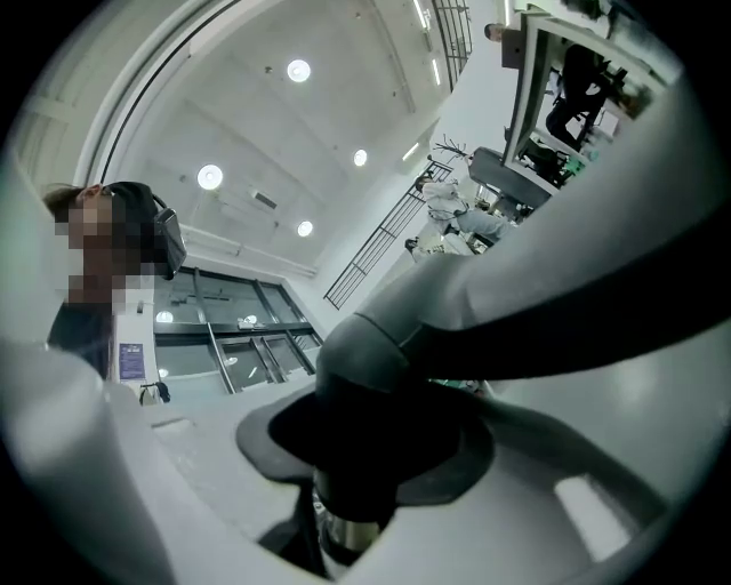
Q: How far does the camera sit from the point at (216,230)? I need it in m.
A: Looks like 3.267 m.
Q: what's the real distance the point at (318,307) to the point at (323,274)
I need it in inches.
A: I'd say 53.2 in.
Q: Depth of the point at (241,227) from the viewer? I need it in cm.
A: I'd say 373.0 cm.
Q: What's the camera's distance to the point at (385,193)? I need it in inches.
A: Depth: 208.0 in.
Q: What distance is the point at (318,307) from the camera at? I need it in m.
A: 5.113 m from the camera.
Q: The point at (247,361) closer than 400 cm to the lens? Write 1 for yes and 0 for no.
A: 1
